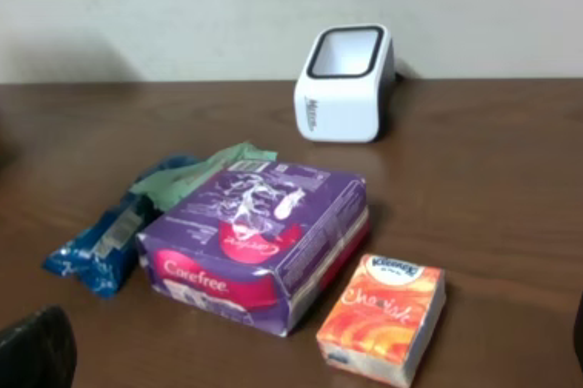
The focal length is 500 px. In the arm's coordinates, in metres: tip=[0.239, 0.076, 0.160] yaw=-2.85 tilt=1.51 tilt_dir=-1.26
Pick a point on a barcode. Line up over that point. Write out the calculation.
Barcode: pixel (253, 167)
Spot straight below the gripper: below the picture
Offset right in the picture ≈ -0.068 m
Offset up in the picture ≈ 0.270 m
Picture right, in the arm's axes = (cos(yaw), sin(yaw)) = (cos(-2.85), sin(-2.85)) = (-0.958, -0.287)
Picture up, in the arm's axes = (-sin(yaw), cos(yaw)) = (0.287, -0.958)
Move = offset right × picture right + offset up × picture up = -0.068 × (-0.958, -0.287) + 0.270 × (0.287, -0.958) = (0.143, -0.239) m
Target = tip + move = (0.239, 0.076) + (0.143, -0.239) = (0.382, -0.163) m
Distance to move = √(0.143² + (-0.239)²) = 0.279 m
Lined up before the move (within 0.02 m)? 0.279 ≥ 0.02, so no
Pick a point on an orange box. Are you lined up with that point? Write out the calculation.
Orange box: pixel (376, 330)
Spot straight below the gripper: below the picture
Offset right in the picture ≈ 0.008 m
Offset up in the picture ≈ 0.129 m
Picture right, in the arm's axes = (cos(yaw), sin(yaw)) = (cos(-2.85), sin(-2.85)) = (-0.958, -0.287)
Picture up, in the arm's axes = (-sin(yaw), cos(yaw)) = (0.287, -0.958)
Move = offset right × picture right + offset up × picture up = 0.008 × (-0.958, -0.287) + 0.129 × (0.287, -0.958) = (0.029, -0.126) m
Target = tip + move = (0.239, 0.076) + (0.029, -0.126) = (0.268, -0.050) m
Distance to move = √(0.029² + (-0.126)²) = 0.129 m
Lined up (within 0.02 m)? 0.129 ≥ 0.02, so no
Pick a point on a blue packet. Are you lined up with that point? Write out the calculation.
Blue packet: pixel (96, 256)
Spot straight below the gripper: below the picture
Offset right in the picture ≈ -0.189 m
Offset up in the picture ≈ 0.221 m
Picture right, in the arm's axes = (cos(yaw), sin(yaw)) = (cos(-2.85), sin(-2.85)) = (-0.958, -0.287)
Picture up, in the arm's axes = (-sin(yaw), cos(yaw)) = (0.287, -0.958)
Move = offset right × picture right + offset up × picture up = -0.189 × (-0.958, -0.287) + 0.221 × (0.287, -0.958) = (0.244, -0.157) m
Target = tip + move = (0.239, 0.076) + (0.244, -0.157) = (0.483, -0.081) m
Distance to move = √(0.244² + (-0.157)²) = 0.290 m
Lined up (within 0.02 m)? 0.290 ≥ 0.02, so no
